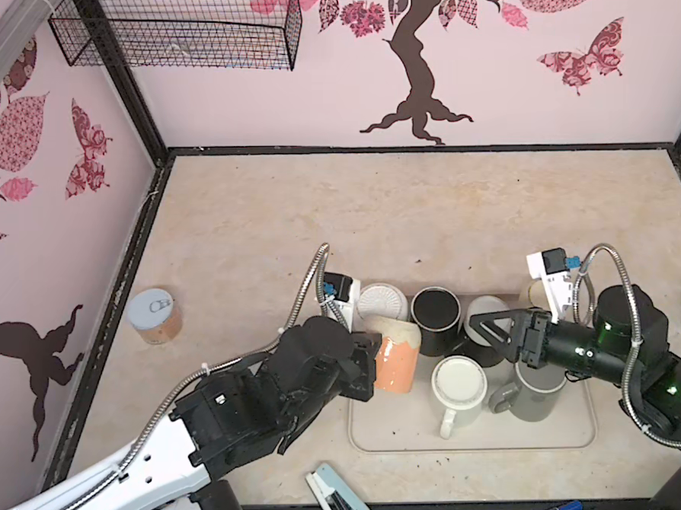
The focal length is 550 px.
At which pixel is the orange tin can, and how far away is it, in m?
(152, 313), 0.919 m
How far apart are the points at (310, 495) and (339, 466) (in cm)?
5.7
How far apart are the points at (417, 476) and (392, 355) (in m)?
0.205
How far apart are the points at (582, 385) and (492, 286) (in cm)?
22.6
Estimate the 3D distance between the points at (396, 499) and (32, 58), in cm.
86.3
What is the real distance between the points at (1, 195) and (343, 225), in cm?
55.9
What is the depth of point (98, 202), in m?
1.040
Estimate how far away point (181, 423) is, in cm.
49.8
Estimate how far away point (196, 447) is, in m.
0.483
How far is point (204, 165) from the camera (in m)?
1.221
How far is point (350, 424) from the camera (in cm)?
84.5
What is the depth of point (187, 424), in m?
0.497
